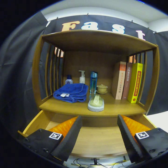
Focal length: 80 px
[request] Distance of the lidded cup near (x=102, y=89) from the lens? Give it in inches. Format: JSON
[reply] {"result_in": 21.1}
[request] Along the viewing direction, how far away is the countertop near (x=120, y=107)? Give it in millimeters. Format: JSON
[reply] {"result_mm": 333}
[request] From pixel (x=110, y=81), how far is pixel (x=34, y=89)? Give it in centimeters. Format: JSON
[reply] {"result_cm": 54.5}
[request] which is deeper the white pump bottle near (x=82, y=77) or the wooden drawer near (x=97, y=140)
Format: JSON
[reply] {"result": "white pump bottle"}
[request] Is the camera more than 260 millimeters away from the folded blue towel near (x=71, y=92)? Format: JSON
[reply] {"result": true}
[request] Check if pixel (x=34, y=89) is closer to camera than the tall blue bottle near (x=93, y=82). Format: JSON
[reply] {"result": true}
